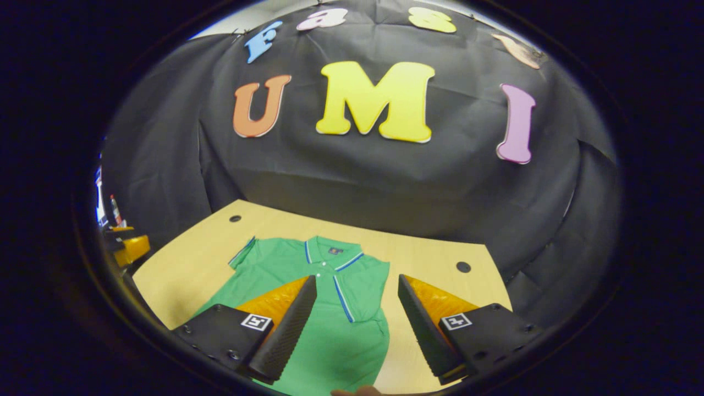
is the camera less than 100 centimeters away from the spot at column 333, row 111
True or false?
True.
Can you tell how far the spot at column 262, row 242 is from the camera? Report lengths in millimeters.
Roughly 499 millimeters.
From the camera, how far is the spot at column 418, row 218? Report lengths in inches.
Maybe 22.1 inches.
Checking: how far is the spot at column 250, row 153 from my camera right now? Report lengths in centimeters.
The depth is 59.1 centimeters.
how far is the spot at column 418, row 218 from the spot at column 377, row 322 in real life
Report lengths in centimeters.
39.4 centimeters
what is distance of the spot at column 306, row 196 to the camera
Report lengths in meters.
I'd say 0.632 meters.
